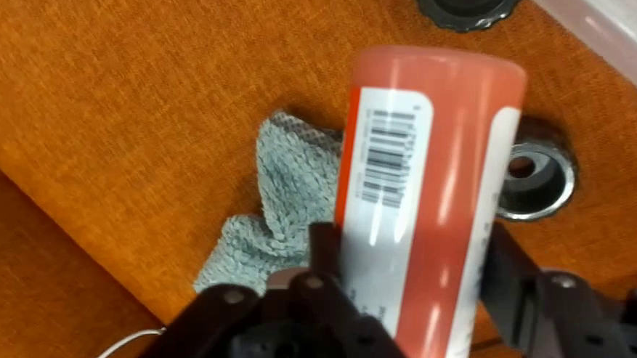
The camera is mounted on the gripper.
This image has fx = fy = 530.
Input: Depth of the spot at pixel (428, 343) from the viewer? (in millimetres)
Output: It's roughly 148 mm from the lens.
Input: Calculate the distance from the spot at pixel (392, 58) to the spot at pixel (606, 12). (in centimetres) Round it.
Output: About 10 cm.
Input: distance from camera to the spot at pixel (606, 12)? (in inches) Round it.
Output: The depth is 7 in.
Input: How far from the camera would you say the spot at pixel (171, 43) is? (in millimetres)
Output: I'd say 368 mm.
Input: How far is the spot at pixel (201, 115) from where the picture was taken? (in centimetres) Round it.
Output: 39 cm.
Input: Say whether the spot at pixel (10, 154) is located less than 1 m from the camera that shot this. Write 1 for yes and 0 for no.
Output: 1
